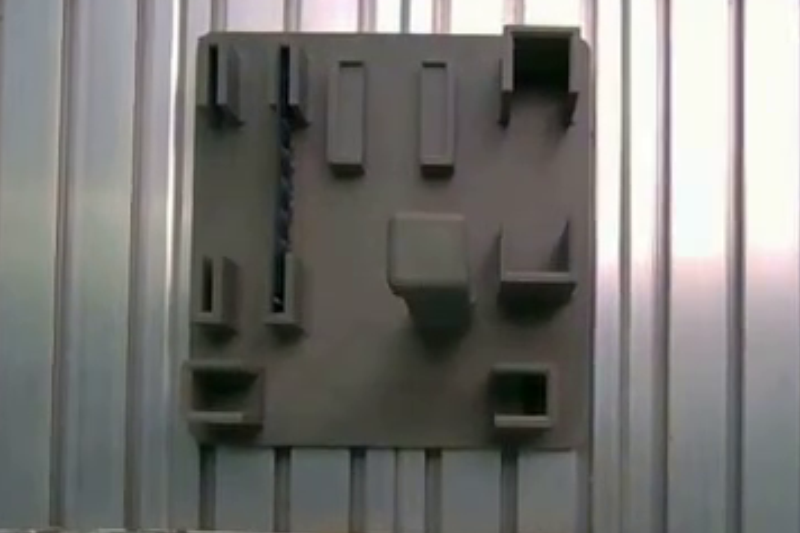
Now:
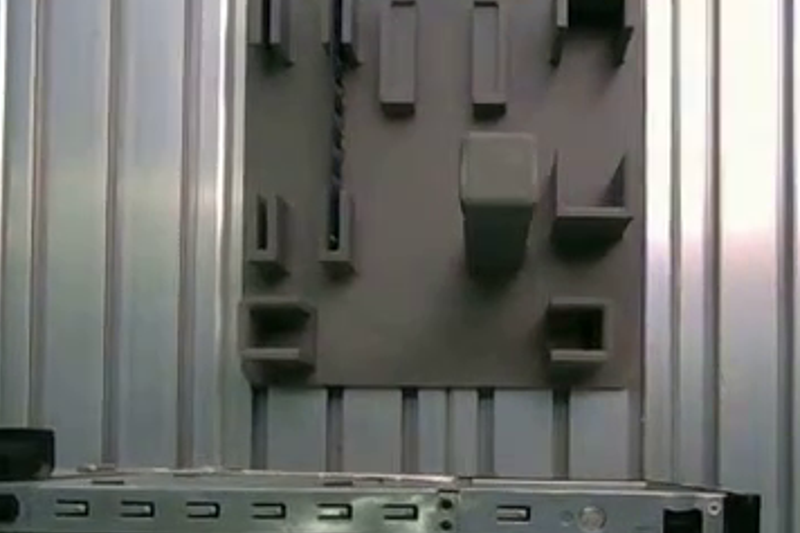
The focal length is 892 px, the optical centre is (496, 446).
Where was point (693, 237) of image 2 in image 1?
[643, 294]
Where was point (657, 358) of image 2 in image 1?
[605, 418]
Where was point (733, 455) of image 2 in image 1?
[681, 516]
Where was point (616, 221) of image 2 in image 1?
[561, 286]
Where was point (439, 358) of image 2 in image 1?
[385, 420]
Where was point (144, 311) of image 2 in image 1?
[92, 369]
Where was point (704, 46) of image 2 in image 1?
[654, 105]
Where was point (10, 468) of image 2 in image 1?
out of view
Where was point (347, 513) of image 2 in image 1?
out of view
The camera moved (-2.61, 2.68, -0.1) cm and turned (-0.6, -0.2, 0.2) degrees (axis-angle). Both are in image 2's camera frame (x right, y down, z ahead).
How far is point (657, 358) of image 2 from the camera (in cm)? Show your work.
Match in image 1: (605, 418)
Lens distortion: small
With the camera's turn undone = (605, 418) rotated by (0.6, 0.2, -0.2) degrees = (608, 408)
Parallax in y = 408 - 358 = 50 px
Pixels from centre = 408 - 446 = -38 px
Depth = (focal length * move down - pixels from centre * move ahead) / parallax = (892 * 2.68 - (-38) * (-0.1)) / 50 = (2390.56 - 3.8) / 50 = 2386.76 / 50 = 47.7 cm
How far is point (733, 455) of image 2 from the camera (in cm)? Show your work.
Match in image 1: (681, 516)
Lens distortion: small
With the camera's turn undone = (681, 516) rotated by (0.6, 0.2, -0.2) degrees = (684, 506)
Parallax in y = 506 - 455 = 51 px
Pixels from centre = 506 - 446 = 60 px
Depth = (focal length * move down - pixels from centre * move ahead) / parallax = (892 * 2.68 - 60 * (-0.1)) / 51 = (2390.56 - (-6)) / 51 = 2396.56 / 51 = 47.0 cm
